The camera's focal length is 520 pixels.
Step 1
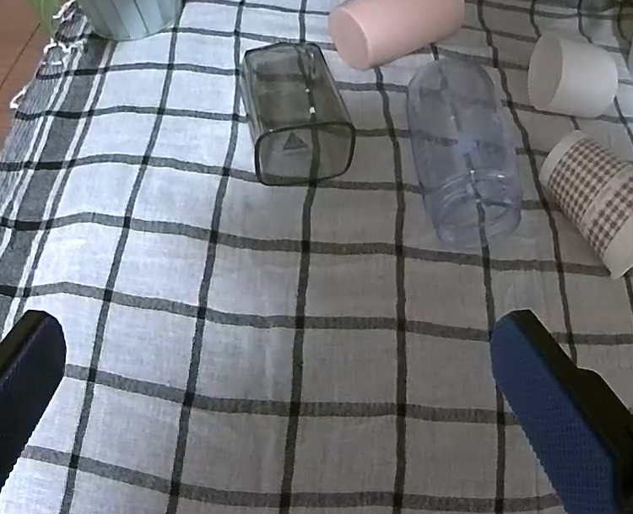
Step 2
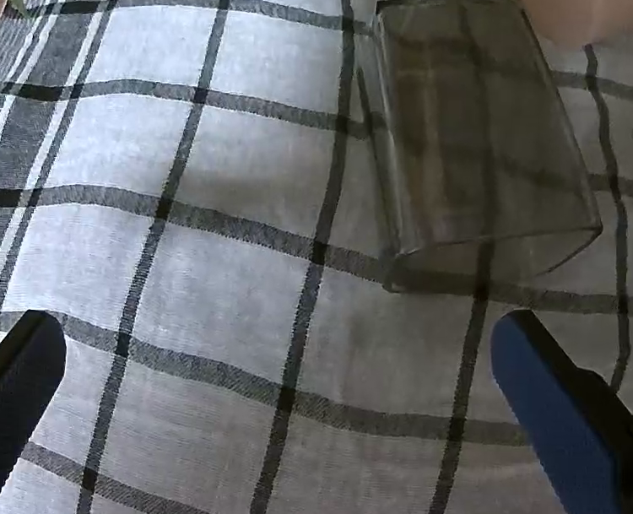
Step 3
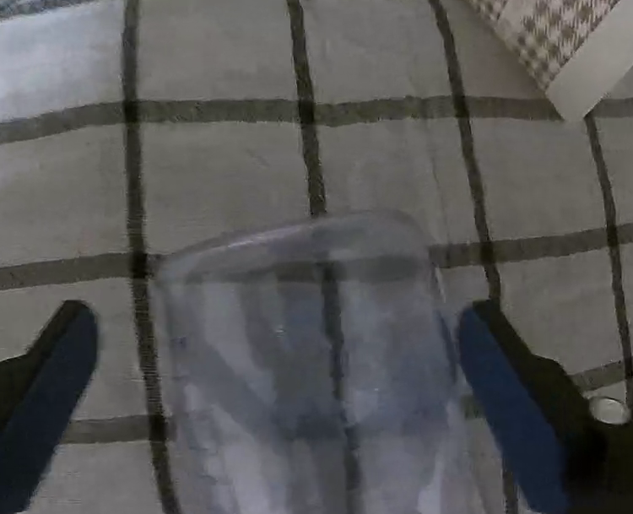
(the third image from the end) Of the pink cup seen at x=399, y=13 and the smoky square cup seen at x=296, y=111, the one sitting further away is the pink cup.
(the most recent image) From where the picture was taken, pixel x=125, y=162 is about 0.16 m away.
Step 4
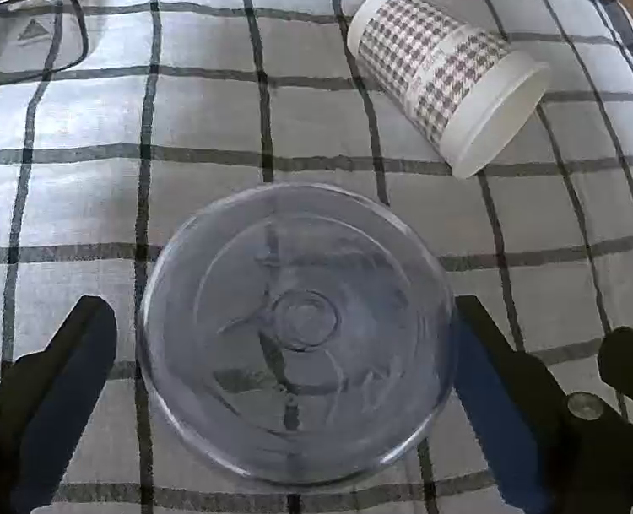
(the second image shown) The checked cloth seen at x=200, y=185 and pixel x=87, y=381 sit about 0.09 m from each other.
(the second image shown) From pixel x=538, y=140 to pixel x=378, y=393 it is 0.10 m.
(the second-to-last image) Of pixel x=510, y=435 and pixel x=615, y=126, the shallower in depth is pixel x=510, y=435.
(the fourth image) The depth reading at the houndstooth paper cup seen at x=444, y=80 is 0.22 m.
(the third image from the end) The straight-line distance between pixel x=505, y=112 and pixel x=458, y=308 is 0.07 m.
